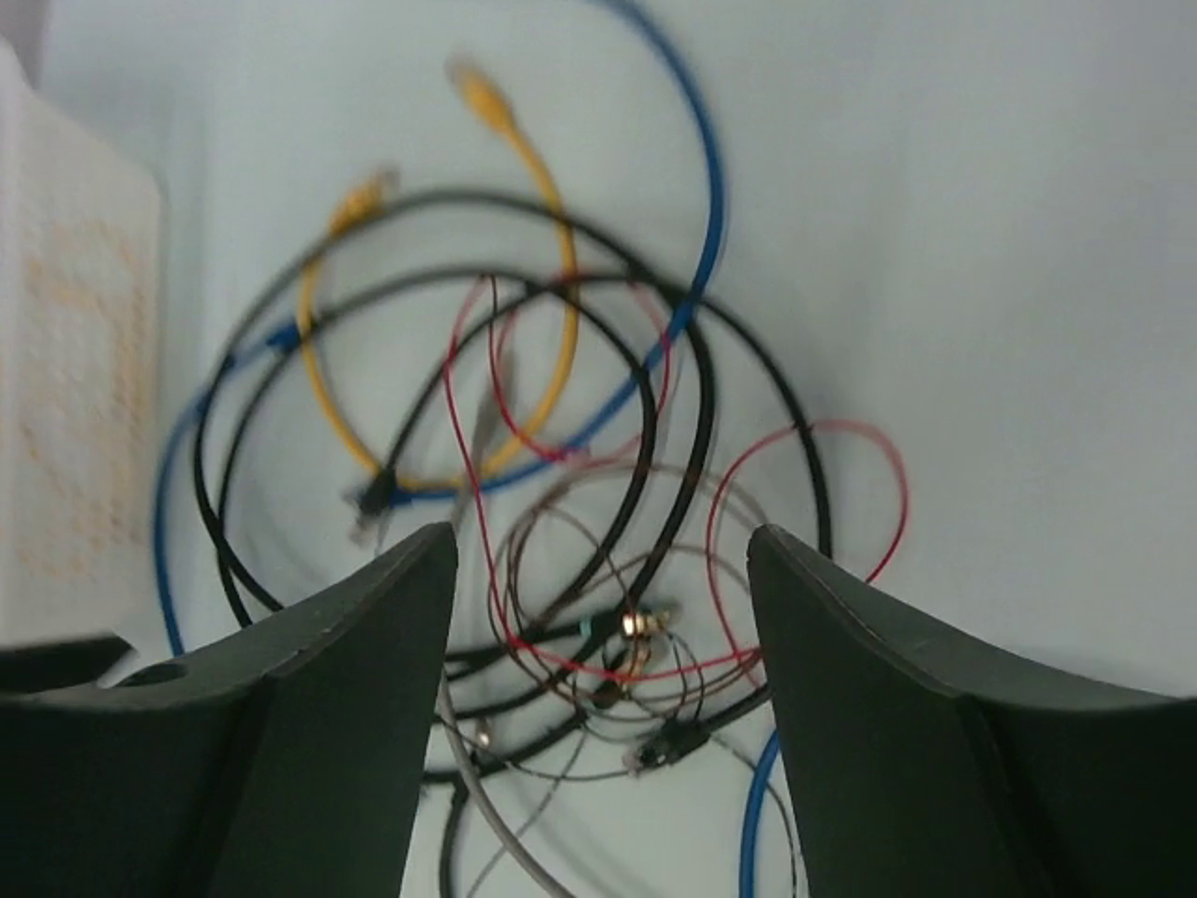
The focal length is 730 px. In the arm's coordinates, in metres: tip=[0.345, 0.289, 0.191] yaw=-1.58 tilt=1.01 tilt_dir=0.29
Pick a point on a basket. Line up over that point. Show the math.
Basket: at (81, 206)
Going straight down, the gripper lands at: (783, 514)
Offset right in the image ≈ -0.358 m
Offset up in the image ≈ 0.166 m
Image right, in the arm's axes = (cos(yaw), sin(yaw)) = (cos(-1.58), sin(-1.58)) = (-0.009, -1.000)
Image up, in the arm's axes = (-sin(yaw), cos(yaw)) = (1.000, -0.009)
Move = offset right * image right + offset up * image up = -0.358 * (-0.009, -1.000) + 0.166 * (1.000, -0.009) = (0.169, 0.357) m
Target = tip + move = (0.345, 0.289) + (0.169, 0.357) = (0.514, 0.646) m
Distance to move = sqrt(0.169^2 + 0.357^2) = 0.395 m
Lined up before moving (within 0.02 m)? 0.395 >= 0.02, so no
